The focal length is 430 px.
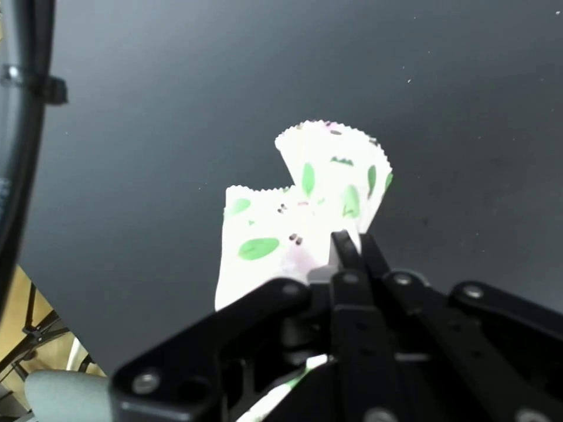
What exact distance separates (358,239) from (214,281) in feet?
1.385

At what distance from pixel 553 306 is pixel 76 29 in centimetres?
58.7

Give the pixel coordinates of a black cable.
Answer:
(9, 176)

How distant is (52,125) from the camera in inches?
19.75

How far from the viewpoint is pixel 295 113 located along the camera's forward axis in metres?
0.436

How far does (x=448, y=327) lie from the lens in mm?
98

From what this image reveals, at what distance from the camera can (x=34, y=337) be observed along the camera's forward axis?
1.266 meters

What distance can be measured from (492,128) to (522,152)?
0.037m

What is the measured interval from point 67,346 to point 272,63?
5.928 feet

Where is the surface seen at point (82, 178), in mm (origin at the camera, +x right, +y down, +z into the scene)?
(-246, -40, 528)

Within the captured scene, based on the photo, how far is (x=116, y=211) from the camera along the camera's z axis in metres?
0.540

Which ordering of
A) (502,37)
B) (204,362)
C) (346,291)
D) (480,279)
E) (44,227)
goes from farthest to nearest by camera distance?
(44,227) → (480,279) → (502,37) → (346,291) → (204,362)

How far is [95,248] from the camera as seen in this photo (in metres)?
0.577

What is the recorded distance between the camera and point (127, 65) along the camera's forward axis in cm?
45.0

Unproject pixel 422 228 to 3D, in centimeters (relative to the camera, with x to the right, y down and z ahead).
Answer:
(15.1, 1.9, 46.4)

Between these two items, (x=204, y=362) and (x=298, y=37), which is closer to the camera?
(x=204, y=362)

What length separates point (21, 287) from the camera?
1345mm

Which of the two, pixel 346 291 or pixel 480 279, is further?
pixel 480 279
